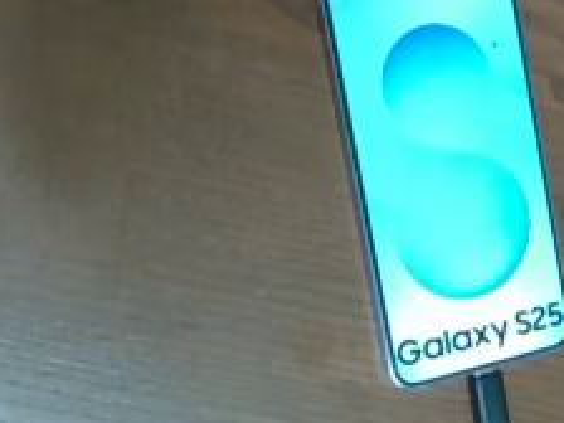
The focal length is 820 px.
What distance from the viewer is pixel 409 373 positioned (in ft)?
0.908

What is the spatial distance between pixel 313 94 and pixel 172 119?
48mm

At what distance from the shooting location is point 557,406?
0.984 ft

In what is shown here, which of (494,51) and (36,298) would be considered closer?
(36,298)

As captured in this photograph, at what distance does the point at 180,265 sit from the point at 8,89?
76mm

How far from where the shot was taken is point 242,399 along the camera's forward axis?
0.886 ft

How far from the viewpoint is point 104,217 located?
25.8 centimetres

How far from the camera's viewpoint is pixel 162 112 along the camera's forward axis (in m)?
0.261

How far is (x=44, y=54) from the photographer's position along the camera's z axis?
252 mm

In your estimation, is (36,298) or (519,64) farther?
(519,64)

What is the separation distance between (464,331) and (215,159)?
103mm

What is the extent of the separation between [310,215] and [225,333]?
48mm

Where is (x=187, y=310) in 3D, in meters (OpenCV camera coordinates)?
(-0.031, 0.032, 0.265)

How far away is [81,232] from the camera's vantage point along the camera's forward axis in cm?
25.6

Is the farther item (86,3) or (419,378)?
(419,378)

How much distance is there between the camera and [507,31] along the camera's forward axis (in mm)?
281

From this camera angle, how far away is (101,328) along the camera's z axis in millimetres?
258

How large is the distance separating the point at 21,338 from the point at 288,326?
0.085 m

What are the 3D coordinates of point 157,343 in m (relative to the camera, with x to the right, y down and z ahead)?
(-0.040, 0.042, 0.263)

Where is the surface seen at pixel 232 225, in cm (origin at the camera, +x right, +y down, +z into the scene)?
(-1.6, 0.5, 26.8)

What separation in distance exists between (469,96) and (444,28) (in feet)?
0.080
